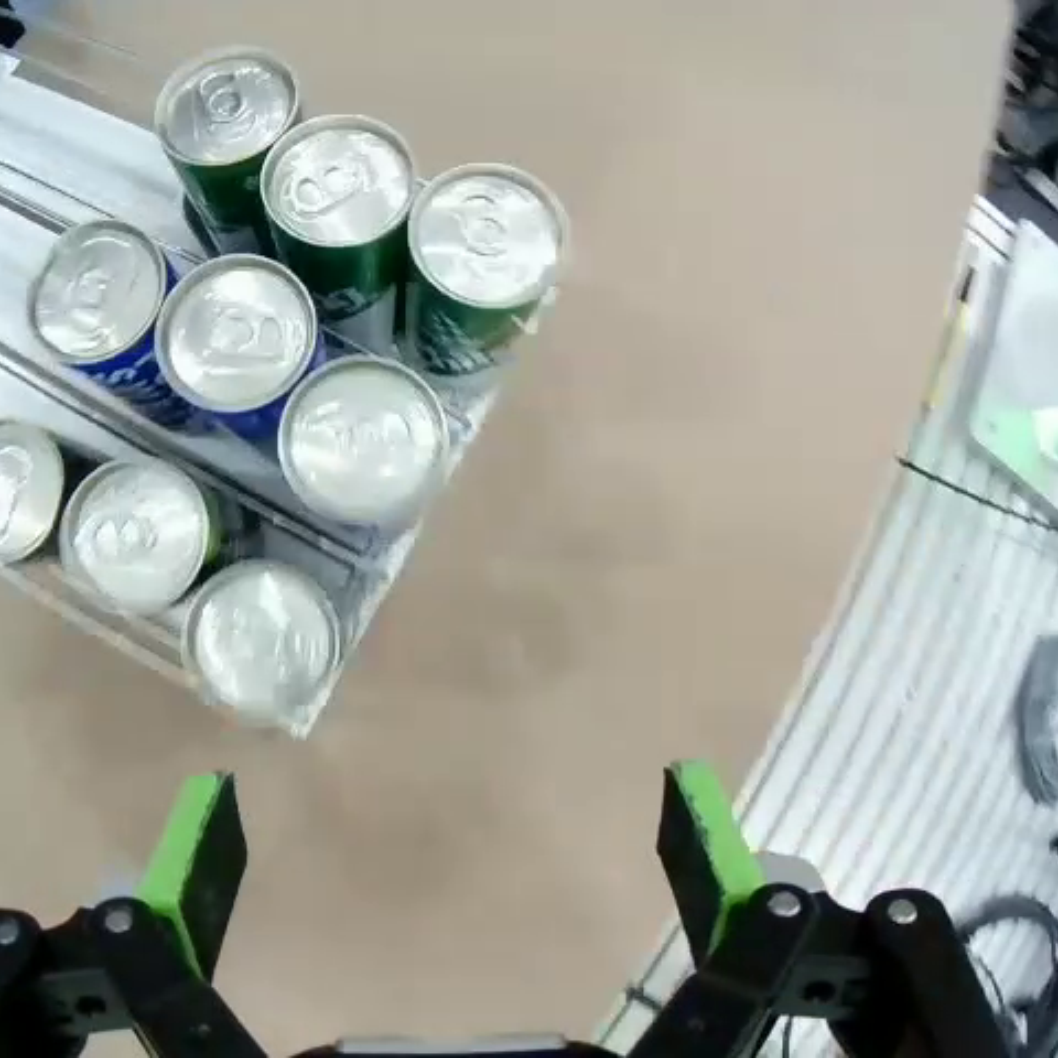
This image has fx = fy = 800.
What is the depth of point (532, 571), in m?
0.39
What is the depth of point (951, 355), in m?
0.56
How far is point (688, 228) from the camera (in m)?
0.40
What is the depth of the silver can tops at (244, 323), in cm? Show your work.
Physical span ~ 5.2 cm
Endpoints: (183, 396), (289, 271)
Span in the image = sqrt((289 - 183)**2 + (396 - 271)**2) = 164 px
Depth = focal length * physical span / span in the image = 800 * 5.2 / 164 = 25.4 cm
